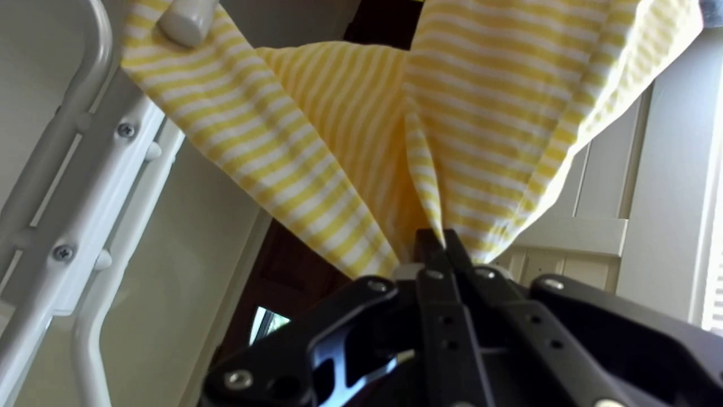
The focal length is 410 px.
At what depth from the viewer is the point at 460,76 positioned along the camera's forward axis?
0.170m

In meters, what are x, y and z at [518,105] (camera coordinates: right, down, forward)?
(0.062, -0.040, 0.165)

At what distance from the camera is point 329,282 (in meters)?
1.352

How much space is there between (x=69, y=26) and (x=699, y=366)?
172.6 centimetres

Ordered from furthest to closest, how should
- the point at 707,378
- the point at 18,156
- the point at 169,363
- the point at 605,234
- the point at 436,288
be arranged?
the point at 169,363, the point at 18,156, the point at 605,234, the point at 436,288, the point at 707,378

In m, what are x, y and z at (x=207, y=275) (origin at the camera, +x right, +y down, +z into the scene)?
(-0.608, 0.268, 1.605)

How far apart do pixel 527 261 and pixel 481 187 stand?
839 mm

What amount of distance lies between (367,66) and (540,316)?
0.431 feet

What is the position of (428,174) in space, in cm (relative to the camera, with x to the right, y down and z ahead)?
(2.5, -1.2, 16.5)

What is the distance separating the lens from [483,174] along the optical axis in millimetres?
167

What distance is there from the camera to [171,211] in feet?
4.897

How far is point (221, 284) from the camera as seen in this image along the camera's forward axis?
1651mm

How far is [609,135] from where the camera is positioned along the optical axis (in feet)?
3.037

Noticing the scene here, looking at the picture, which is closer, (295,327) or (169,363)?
(295,327)

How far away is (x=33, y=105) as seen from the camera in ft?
4.224

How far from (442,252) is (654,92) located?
99.7 centimetres

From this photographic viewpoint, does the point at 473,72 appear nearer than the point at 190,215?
Yes

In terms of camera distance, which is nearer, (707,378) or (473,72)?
(707,378)

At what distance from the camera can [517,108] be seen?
165 millimetres

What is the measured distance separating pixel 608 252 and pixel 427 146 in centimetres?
81.0

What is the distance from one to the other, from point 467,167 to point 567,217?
0.844 meters

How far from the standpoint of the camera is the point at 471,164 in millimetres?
167

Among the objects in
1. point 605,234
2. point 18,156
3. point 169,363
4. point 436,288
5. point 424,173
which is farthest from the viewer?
point 169,363
